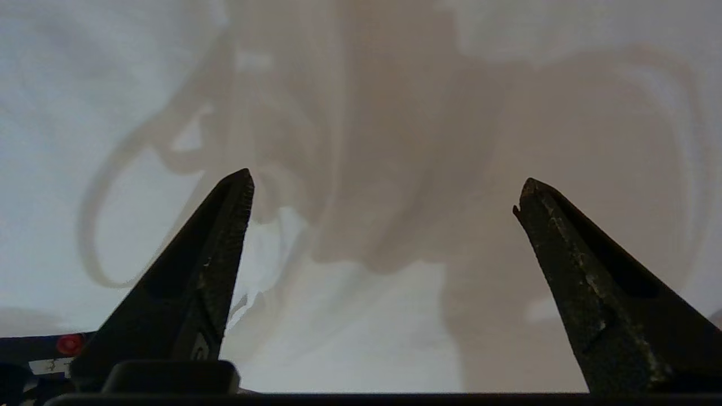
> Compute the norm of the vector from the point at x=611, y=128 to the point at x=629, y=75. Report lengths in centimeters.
Approximately 2.6 cm.
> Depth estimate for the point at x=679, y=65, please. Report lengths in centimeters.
Approximately 17.8 cm.
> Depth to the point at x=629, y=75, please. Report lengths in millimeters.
Approximately 176 mm.
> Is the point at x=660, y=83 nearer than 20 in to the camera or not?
Yep.
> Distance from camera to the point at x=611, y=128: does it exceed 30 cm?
Nope.
